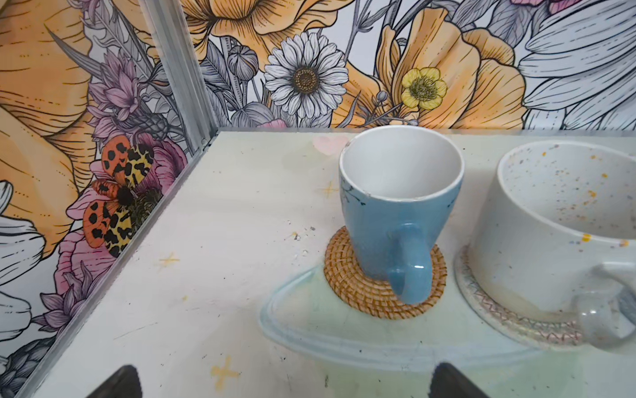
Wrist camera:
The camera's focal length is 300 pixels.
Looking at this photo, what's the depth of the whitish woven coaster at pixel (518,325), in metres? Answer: 0.236m.
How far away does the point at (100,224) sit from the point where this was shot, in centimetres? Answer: 33.9cm.
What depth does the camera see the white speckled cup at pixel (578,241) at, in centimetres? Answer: 17.4cm.
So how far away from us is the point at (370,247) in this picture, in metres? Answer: 0.225m.
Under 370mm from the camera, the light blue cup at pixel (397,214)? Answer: Yes.
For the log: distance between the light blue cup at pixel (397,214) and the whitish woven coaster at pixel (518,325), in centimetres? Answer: 13.5cm.
